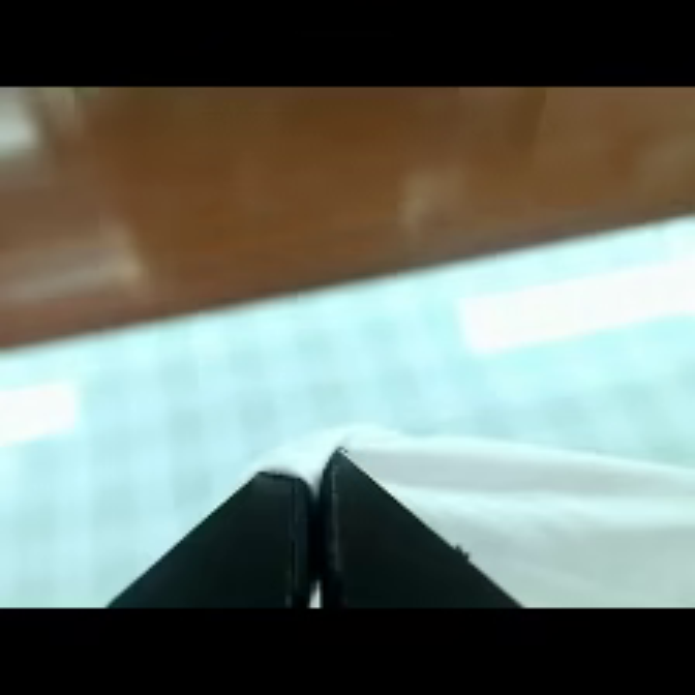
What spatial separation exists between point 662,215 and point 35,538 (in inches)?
31.25

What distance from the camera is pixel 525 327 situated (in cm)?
82.5

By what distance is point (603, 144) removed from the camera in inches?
38.14

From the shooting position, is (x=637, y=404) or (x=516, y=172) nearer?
(x=637, y=404)

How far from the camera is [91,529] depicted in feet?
2.343

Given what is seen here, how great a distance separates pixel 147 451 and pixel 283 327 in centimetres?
20.6

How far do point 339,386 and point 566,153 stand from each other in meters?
0.454

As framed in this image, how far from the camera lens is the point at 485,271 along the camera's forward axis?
0.875m

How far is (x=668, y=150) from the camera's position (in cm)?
96.2

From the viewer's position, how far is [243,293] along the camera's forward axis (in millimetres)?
880

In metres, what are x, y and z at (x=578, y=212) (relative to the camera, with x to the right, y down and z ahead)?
(0.314, -0.182, 0.919)

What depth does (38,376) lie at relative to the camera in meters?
0.825

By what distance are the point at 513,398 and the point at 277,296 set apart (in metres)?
0.293

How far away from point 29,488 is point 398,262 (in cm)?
47.9

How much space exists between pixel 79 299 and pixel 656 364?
2.150 feet

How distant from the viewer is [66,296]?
2.935 ft

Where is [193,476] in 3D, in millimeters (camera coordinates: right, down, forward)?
(-129, 116, 740)

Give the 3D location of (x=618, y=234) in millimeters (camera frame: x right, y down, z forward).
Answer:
(354, -151, 894)

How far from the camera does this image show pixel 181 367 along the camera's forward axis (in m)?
0.820
